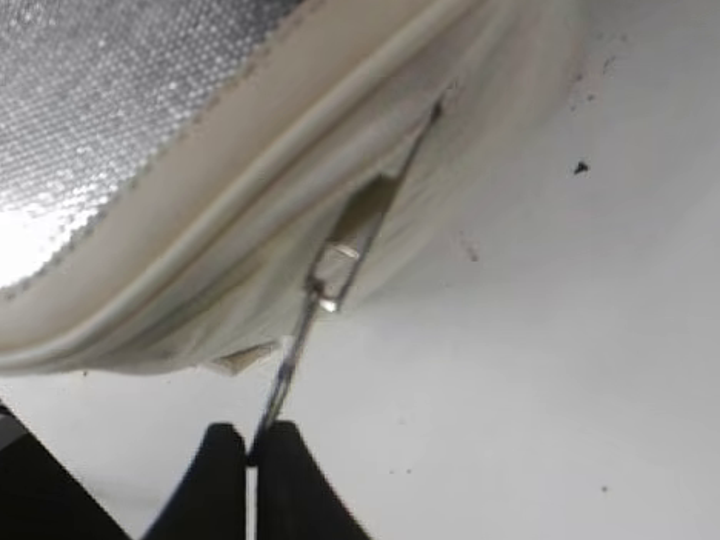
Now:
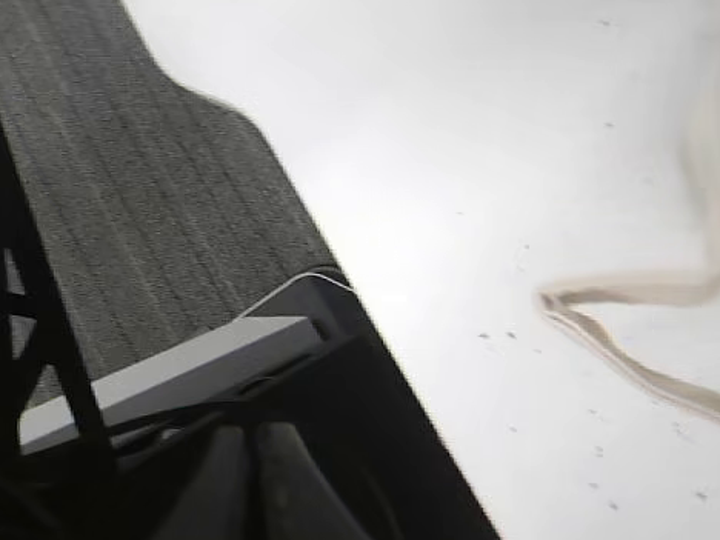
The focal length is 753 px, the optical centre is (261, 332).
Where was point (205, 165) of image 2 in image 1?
hidden
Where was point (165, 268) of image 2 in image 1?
hidden
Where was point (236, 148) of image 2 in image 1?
hidden
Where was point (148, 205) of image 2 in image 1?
out of view
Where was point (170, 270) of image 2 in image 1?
hidden
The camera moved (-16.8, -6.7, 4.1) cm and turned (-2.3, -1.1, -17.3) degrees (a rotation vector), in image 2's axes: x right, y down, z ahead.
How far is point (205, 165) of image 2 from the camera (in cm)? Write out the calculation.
Same point in image 1: hidden, so can't triangulate
Depth by eye ≈ 106.7 cm
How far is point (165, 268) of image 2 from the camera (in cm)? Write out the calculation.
Same point in image 1: hidden, so can't triangulate
Depth by eye ≈ 109.0 cm
